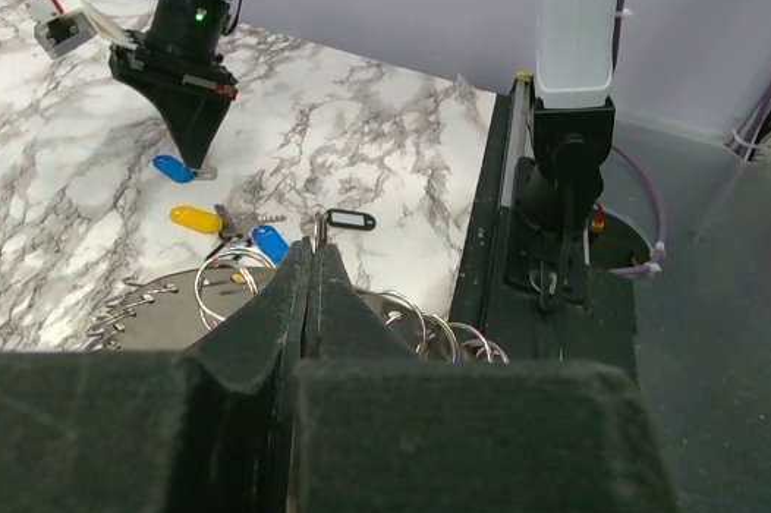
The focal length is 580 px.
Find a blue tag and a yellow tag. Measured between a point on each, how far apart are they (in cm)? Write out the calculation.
Blue tag: pixel (164, 163), depth ≈ 54.9 cm
Yellow tag: pixel (186, 216), depth ≈ 50.2 cm
Gap in the image plane ≈ 5.9 cm
Depth gap = 54.9 - 50.2 = 4.7 cm
Distance = √(gap in the image plane² + depth gap²) = √(5.9² + 4.7²) = 7.5 cm
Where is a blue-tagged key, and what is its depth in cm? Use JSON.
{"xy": [266, 236], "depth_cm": 49.7}
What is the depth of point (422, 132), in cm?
66.8
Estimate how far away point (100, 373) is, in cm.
3.3
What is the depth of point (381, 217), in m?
0.543
